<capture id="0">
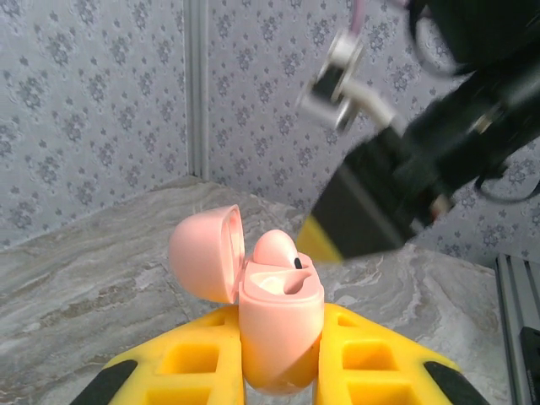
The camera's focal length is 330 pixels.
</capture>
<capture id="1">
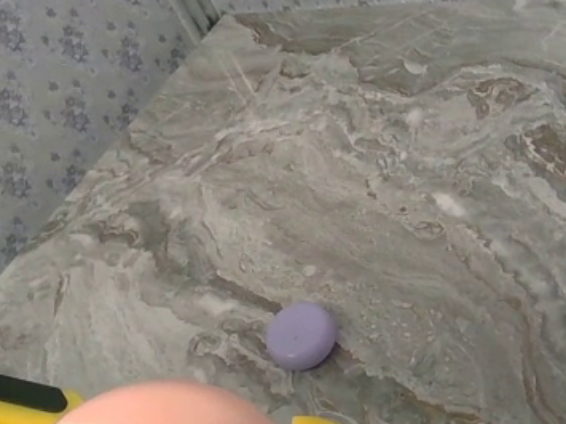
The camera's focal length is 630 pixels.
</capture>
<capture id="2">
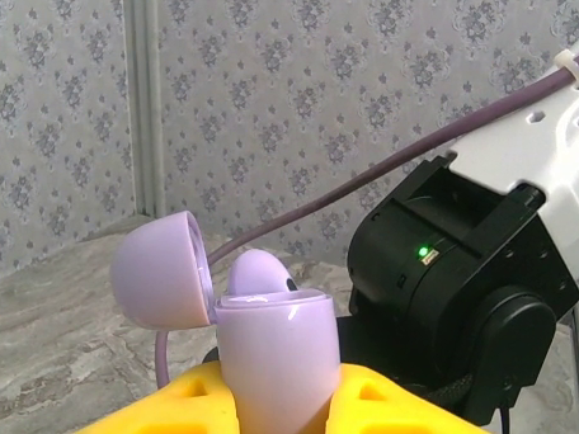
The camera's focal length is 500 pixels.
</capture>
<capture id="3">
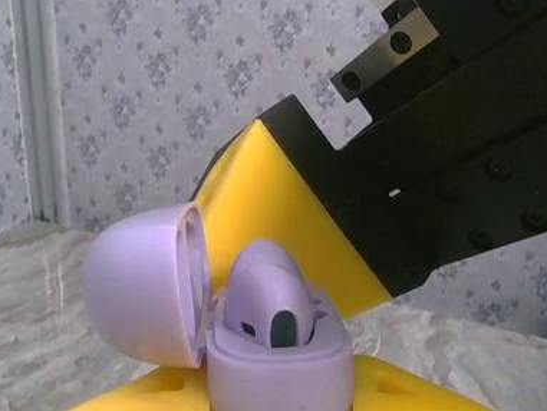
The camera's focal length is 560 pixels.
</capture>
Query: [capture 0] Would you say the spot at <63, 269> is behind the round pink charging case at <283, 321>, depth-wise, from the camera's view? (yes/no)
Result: yes
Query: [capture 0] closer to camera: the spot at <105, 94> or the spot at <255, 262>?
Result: It's the spot at <255, 262>.
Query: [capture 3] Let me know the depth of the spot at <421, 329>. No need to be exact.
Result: 25 in.
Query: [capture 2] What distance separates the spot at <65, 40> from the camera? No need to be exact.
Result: It's 29 in away.
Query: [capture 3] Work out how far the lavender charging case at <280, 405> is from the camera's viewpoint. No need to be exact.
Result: Maybe 3 in.
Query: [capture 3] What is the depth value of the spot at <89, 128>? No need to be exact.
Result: I'd estimate 33 in.
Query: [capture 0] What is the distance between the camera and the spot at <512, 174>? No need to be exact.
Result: 23 in from the camera.
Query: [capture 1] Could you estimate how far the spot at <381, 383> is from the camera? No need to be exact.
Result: I'd say 16 in.
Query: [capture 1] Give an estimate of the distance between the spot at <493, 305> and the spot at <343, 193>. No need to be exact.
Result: The distance is about 6 in.
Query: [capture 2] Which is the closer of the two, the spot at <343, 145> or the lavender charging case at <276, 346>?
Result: The lavender charging case at <276, 346>, by the look of it.
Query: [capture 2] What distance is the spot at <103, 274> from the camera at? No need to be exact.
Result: Depth: 28 in.
